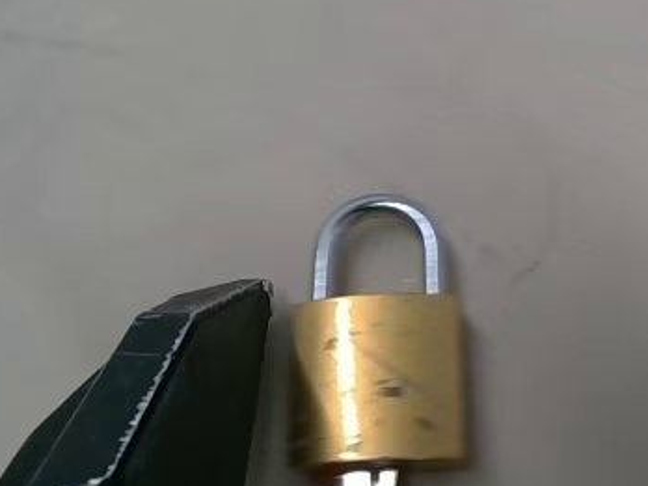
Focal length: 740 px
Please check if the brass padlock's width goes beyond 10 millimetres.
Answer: yes
